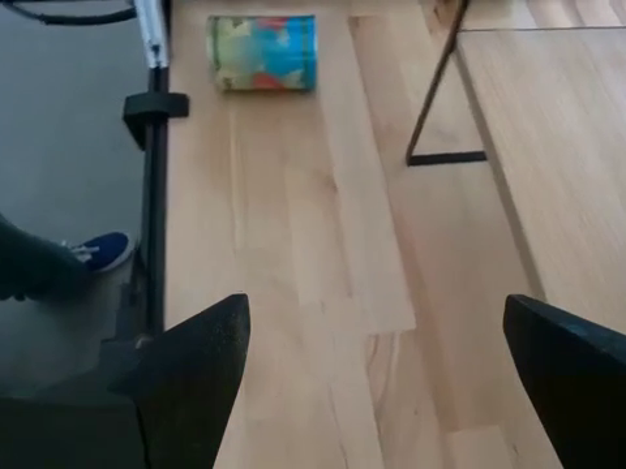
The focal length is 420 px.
Which is nearer to us in this shot, pixel 474,352 or pixel 213,119? -> pixel 474,352
Tell me the distance from the camera to pixel 52,207. Give it in centimeters. -> 134.2 centimeters
Measure how far pixel 149,224 and pixel 254,74 are from each other. Give it in centimeters. -> 17.3 centimeters
Is the camera closer to pixel 149,224 than to pixel 99,155? -> yes
Tell me the distance from the camera to pixel 254,74. Give it in centimeters. -> 41.4 centimeters
Please compute the straight-line distance between pixel 52,207 and pixel 474,352. Give it in centimeters. -> 137.8 centimeters
depth of pixel 72,180
Give it in centimeters. -> 138.4 centimeters
